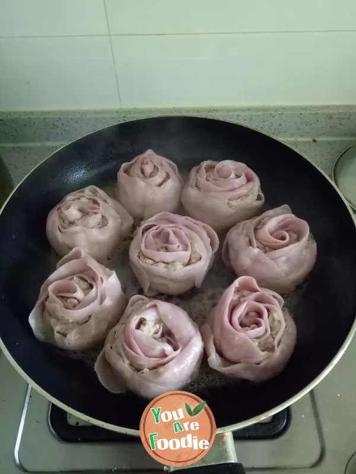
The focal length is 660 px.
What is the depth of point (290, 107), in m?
0.68
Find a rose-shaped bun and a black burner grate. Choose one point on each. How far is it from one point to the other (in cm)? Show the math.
Rose-shaped bun: at (151, 349), depth: about 51.0 cm
Black burner grate: at (114, 436), depth: about 53.4 cm
Offset across the image: about 8.1 cm
Depth offset = 53.4 - 51.0 = 2.4 cm
Straight-line distance = sqrt(offset across the image^2 + depth offset^2) = sqrt(8.1^2 + 2.4^2) = 8.4 cm
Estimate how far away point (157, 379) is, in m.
0.50
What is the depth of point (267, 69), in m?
0.65
